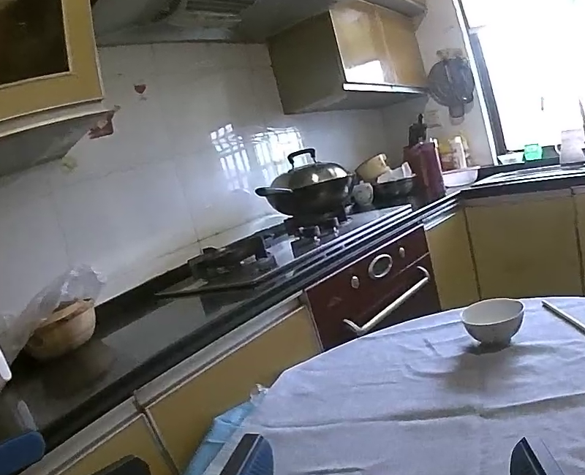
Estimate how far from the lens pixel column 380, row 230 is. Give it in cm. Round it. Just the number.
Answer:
119
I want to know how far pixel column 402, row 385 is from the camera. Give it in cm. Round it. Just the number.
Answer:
67
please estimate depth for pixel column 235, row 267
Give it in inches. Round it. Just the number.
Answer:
45
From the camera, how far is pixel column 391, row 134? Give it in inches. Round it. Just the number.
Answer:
92
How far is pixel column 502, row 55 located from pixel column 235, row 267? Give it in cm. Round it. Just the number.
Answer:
173
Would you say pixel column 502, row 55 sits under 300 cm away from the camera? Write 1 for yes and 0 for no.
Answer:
1
